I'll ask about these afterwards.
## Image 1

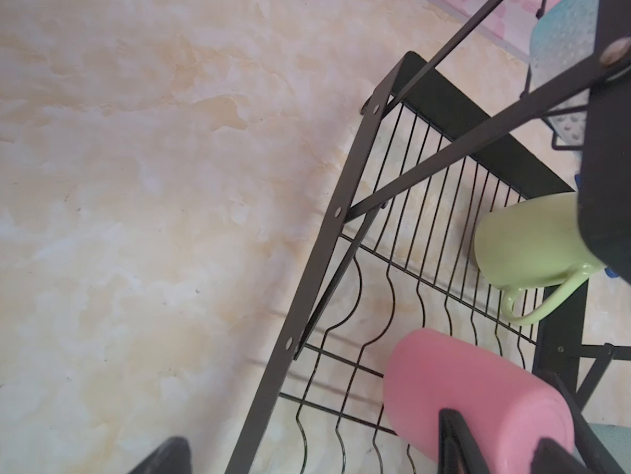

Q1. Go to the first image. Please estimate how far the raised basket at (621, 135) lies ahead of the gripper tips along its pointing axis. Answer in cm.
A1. 3.2

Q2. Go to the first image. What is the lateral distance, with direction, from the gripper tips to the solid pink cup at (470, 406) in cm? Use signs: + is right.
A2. 6.4

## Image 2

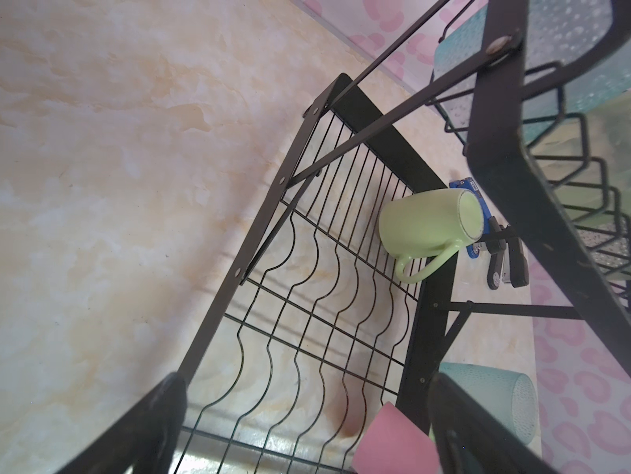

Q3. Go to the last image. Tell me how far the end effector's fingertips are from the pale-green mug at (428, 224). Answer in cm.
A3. 27.4

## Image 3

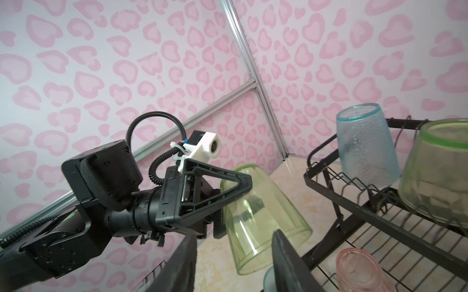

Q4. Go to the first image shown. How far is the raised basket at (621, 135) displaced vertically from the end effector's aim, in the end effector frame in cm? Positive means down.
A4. -7.4

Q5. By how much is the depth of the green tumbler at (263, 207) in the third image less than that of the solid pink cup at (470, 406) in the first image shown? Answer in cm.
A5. 2.8

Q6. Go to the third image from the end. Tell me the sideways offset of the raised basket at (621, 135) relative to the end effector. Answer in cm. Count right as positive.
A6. 7.0

